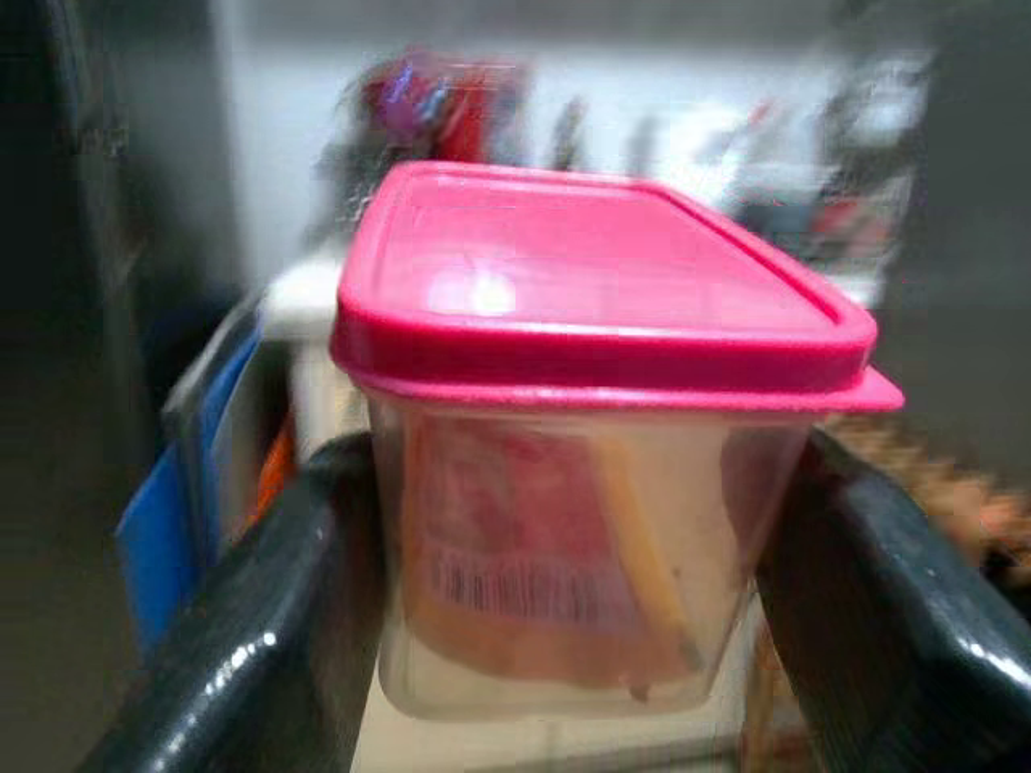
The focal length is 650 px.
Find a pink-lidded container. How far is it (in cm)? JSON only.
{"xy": [600, 371], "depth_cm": 6.4}
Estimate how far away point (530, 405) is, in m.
0.065
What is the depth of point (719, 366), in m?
0.065
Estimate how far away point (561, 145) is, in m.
1.142
